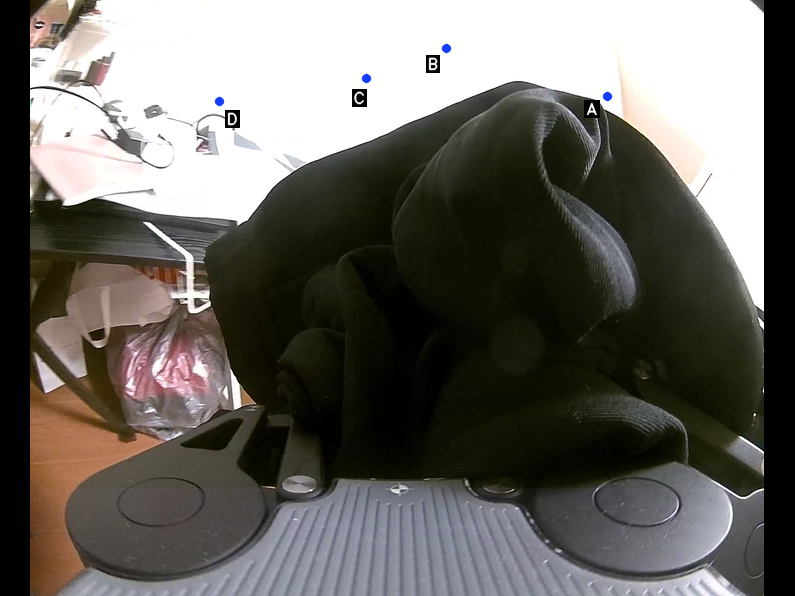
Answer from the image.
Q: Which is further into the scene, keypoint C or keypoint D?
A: I think keypoint C.
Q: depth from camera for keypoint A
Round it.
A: Roughly 1.63 m from the viewpoint.
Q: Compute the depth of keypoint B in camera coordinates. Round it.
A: It's about 1.02 m away.
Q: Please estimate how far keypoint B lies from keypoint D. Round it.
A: Somewhere around 0.84 m.
